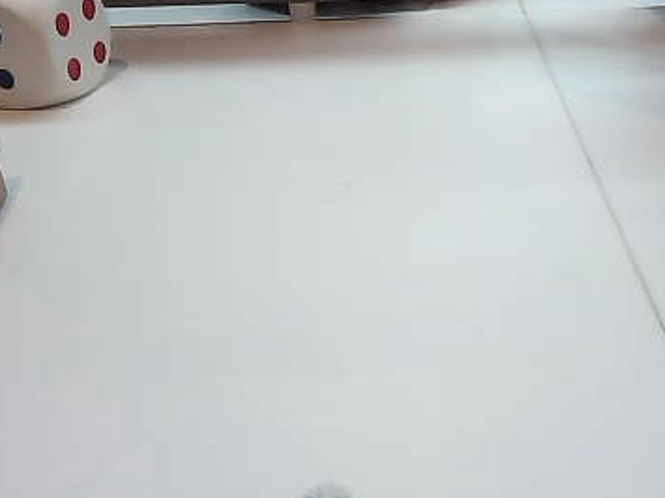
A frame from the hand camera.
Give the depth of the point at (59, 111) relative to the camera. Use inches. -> About 24.3in.
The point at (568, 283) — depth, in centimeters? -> About 39.8cm.
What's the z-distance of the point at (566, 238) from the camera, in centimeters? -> About 42.8cm.
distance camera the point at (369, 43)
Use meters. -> About 0.696m.
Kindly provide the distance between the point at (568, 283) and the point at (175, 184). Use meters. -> About 0.240m.
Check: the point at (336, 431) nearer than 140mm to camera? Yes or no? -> No.
